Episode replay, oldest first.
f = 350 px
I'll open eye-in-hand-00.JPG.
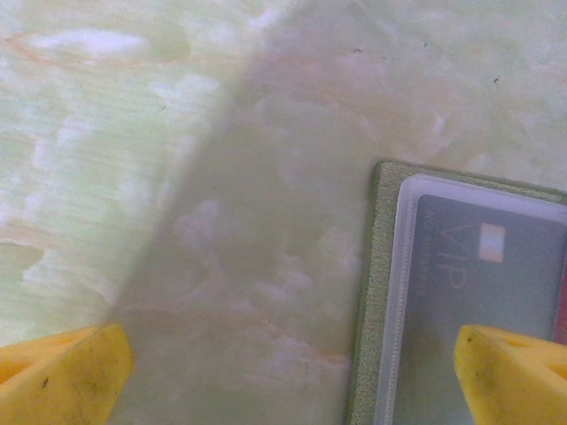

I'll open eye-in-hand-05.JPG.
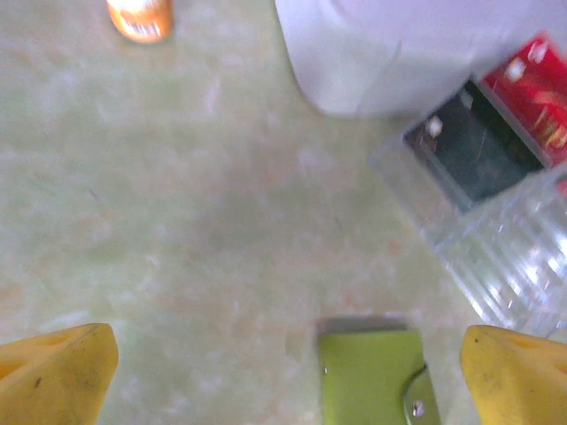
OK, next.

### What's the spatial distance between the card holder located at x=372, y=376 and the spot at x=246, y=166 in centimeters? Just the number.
18.7

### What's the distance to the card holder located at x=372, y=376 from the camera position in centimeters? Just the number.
24.2

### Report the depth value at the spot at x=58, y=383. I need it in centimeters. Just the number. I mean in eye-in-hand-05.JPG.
7.3

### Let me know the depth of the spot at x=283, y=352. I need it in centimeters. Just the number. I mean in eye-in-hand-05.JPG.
25.0

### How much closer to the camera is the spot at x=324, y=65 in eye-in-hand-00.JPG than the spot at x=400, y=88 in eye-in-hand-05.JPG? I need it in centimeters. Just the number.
18.3

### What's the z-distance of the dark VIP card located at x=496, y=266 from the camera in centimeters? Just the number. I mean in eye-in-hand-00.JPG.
11.2

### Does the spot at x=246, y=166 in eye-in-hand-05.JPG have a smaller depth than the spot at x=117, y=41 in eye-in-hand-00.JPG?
No

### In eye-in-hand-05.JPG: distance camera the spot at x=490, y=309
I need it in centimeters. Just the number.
29.9

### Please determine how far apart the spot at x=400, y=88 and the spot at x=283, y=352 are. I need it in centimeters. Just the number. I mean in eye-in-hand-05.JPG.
23.4

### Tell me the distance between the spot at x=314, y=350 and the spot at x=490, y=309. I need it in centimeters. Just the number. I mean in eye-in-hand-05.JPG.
16.4

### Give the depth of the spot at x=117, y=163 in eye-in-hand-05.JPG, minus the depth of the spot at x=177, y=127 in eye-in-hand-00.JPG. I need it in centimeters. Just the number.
16.5

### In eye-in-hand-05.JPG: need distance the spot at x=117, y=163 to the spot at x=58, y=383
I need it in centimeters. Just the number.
22.4

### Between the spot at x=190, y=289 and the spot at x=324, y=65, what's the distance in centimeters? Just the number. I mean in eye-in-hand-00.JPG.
8.1

